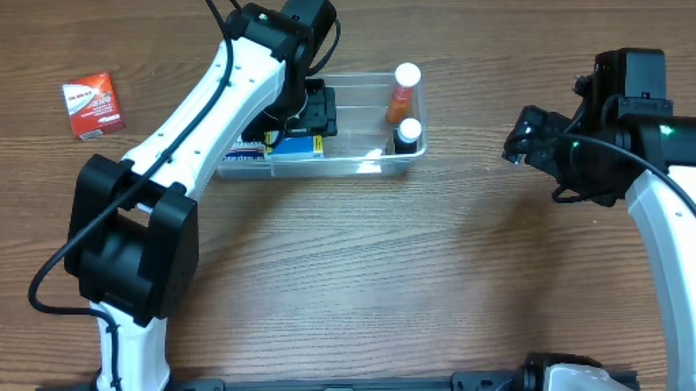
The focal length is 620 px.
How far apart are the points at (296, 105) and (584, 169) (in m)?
0.315
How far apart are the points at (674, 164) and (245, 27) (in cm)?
38.3
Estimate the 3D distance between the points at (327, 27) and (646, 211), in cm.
37.1
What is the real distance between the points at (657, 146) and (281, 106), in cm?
38.0
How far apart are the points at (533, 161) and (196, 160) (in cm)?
38.9
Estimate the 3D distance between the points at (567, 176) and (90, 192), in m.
0.497
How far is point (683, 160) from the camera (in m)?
0.497
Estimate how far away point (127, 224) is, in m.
0.518
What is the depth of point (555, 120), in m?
0.691
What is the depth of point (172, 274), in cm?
47.9
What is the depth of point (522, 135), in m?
0.709
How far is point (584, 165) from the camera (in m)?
0.629
